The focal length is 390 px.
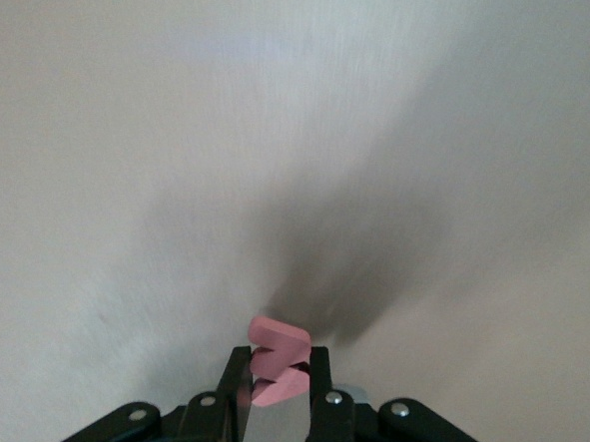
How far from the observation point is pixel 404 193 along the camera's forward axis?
0.167 m

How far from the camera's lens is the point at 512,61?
157 millimetres

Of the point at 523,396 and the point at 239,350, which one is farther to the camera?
the point at 523,396

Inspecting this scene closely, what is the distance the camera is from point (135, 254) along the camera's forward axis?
175 millimetres

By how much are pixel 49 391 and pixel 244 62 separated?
18.0 cm

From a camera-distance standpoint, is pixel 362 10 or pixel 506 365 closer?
pixel 362 10

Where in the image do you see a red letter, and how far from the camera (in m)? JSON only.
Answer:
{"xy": [281, 359], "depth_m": 0.145}

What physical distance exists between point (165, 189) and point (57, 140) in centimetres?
5.0

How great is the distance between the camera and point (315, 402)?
4.52 inches

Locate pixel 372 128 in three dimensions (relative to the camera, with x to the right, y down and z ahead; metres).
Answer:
(0.033, -0.039, 0.163)

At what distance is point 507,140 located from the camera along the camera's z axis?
6.39 inches

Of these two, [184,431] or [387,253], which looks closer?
[184,431]

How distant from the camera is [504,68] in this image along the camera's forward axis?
157mm

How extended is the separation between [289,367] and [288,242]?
53 mm

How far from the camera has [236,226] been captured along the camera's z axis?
0.564ft

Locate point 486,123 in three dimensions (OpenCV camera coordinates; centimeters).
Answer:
(8.1, -4.2, 16.1)

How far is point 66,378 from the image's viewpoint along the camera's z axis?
186 mm

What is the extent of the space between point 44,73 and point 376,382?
0.201 meters
